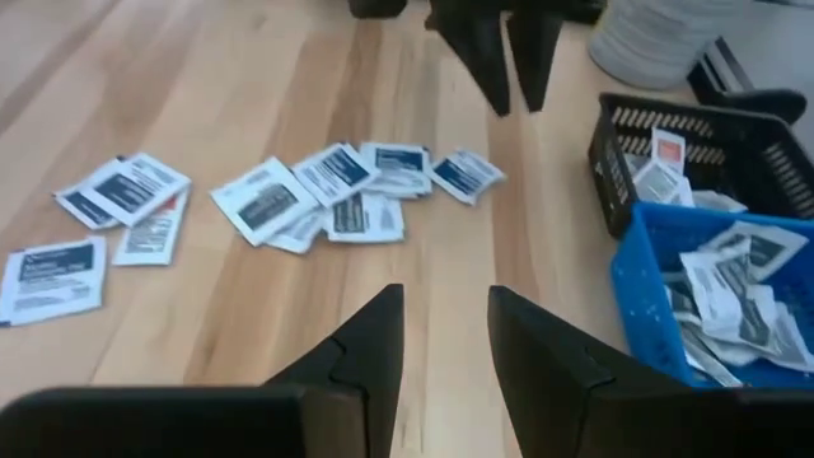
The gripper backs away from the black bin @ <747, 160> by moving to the left.
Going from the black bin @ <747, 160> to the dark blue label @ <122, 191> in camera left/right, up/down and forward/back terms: 19 inches left, 1 inch down and 3 inches back.
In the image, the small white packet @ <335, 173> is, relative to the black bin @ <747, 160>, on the left.
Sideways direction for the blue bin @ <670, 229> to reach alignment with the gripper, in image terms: left.
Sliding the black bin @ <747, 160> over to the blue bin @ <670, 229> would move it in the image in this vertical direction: down.
